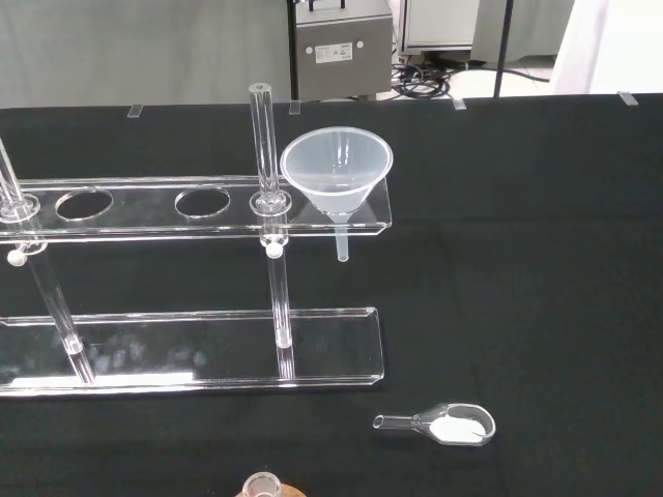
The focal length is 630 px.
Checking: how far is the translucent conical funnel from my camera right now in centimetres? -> 53.4 cm
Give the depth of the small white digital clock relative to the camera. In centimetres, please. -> can't see any small white digital clock
